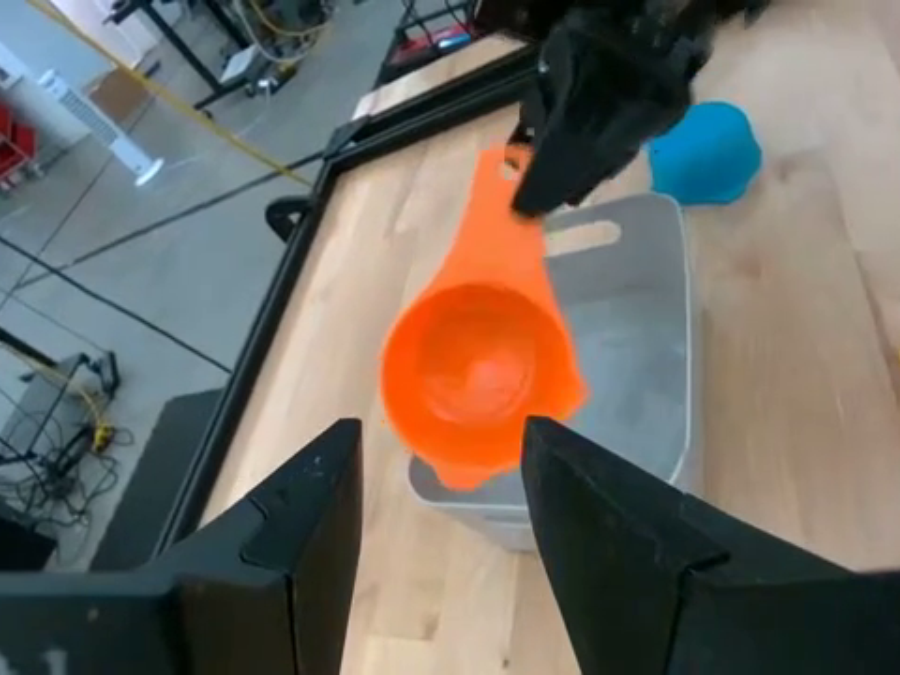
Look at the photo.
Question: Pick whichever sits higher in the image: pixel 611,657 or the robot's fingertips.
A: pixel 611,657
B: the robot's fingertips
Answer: B

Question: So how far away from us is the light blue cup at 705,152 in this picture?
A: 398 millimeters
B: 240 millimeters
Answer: A

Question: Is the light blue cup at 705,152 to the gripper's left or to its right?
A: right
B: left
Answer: A

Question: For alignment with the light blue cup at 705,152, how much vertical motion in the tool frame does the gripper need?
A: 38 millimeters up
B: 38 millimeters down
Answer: A

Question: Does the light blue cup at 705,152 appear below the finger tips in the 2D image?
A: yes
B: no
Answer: B

